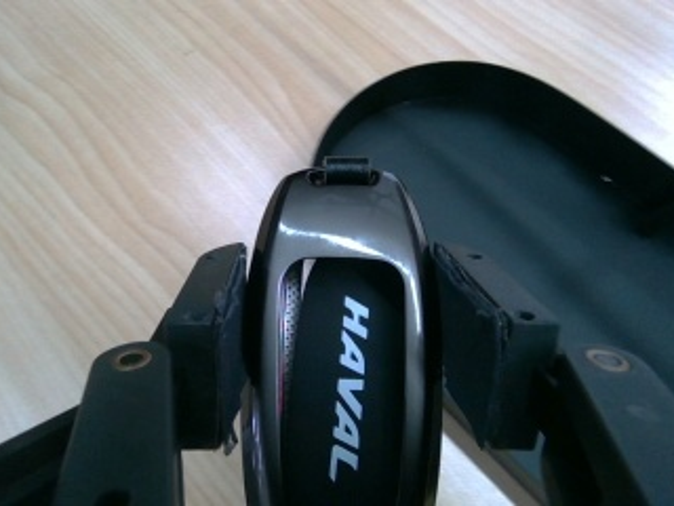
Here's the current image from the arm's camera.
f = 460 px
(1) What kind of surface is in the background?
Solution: It is a light surface with a wood-grain pattern.
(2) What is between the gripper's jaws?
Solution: The gripper is holding a glossy dark key fob with HAVAL written on it.
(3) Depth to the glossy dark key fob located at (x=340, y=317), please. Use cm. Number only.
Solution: 8.5
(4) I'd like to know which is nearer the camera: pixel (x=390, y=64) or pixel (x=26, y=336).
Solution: pixel (x=26, y=336)
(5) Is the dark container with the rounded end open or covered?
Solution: It is open at the top, with its inside showing.
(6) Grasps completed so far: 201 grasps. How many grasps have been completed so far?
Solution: So far, 201 grasps have been completed.
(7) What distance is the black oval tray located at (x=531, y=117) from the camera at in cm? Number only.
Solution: 26.0
